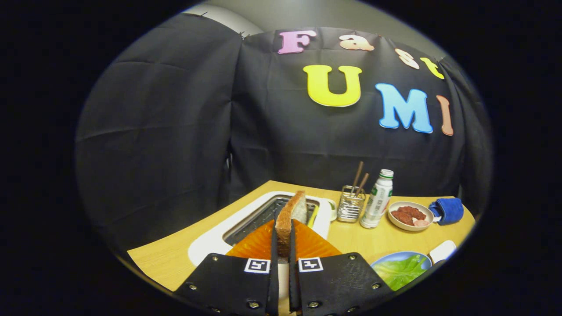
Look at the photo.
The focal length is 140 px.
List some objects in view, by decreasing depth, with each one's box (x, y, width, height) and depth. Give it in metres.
- yellow letter U: [303, 65, 59, 42]; 0.646 m
- metal wire basket: [337, 186, 29, 37]; 0.387 m
- white bottle: [360, 169, 33, 60]; 0.307 m

